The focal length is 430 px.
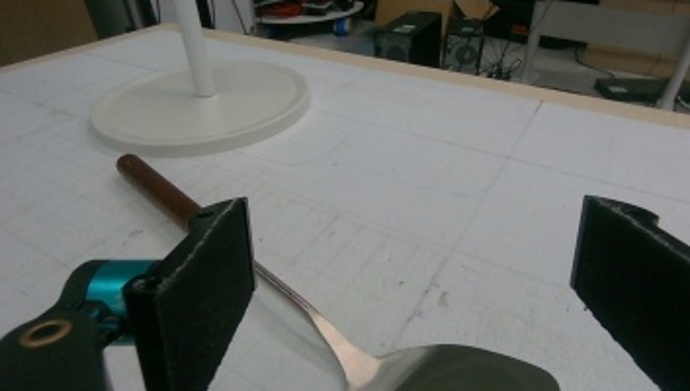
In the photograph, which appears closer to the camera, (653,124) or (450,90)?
(653,124)

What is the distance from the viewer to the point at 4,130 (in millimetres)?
417

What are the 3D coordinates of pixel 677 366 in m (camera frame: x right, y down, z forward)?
(0.055, 0.028, 0.066)

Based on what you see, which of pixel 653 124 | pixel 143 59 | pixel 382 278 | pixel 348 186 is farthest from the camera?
pixel 143 59

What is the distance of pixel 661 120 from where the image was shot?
38.3cm

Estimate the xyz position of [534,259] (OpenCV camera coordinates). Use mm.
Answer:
(112, 38, 244)

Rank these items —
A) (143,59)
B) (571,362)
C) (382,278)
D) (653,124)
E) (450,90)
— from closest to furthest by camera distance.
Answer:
1. (571,362)
2. (382,278)
3. (653,124)
4. (450,90)
5. (143,59)

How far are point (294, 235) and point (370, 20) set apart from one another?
3.284 m

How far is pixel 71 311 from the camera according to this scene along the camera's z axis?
0.065m

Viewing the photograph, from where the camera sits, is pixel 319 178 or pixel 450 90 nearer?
pixel 319 178

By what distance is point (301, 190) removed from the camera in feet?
1.028

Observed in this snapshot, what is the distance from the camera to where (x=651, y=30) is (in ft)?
5.197

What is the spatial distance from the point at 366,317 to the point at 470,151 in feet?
0.620

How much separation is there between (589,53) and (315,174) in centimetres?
255.9

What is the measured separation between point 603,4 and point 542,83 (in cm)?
45.4

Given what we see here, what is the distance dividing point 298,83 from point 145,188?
210 mm

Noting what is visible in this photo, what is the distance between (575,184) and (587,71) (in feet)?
7.802

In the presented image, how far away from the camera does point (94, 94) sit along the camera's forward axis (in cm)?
48.2

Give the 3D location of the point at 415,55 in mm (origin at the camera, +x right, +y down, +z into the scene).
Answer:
(299, -588, 1785)

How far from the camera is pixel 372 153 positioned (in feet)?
1.157

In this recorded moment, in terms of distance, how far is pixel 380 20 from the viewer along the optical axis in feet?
9.064

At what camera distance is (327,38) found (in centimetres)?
293.5

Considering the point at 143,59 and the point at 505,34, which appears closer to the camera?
the point at 143,59
